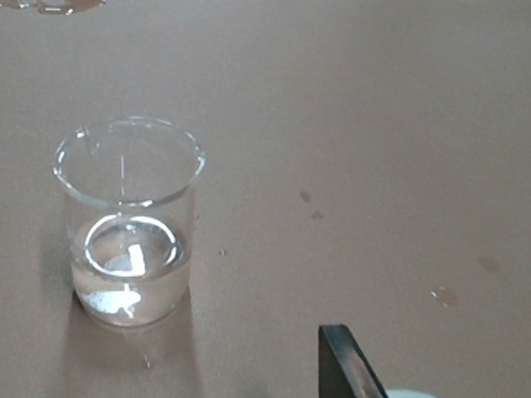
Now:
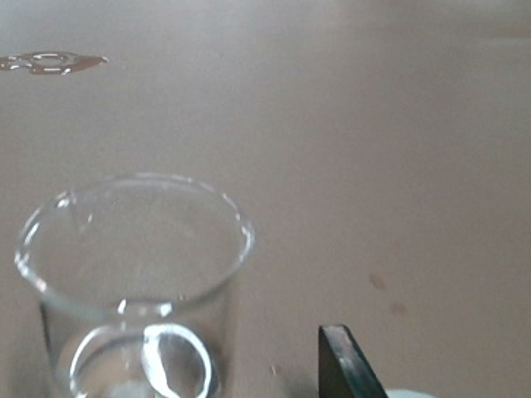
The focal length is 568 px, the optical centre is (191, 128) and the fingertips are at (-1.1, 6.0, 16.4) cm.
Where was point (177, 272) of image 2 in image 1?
[156, 185]
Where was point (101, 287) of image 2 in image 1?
[103, 192]
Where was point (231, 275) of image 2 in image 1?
[194, 186]
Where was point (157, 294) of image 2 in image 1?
[142, 198]
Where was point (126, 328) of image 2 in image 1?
[121, 216]
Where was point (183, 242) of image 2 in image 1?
[161, 162]
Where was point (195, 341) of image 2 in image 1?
[166, 229]
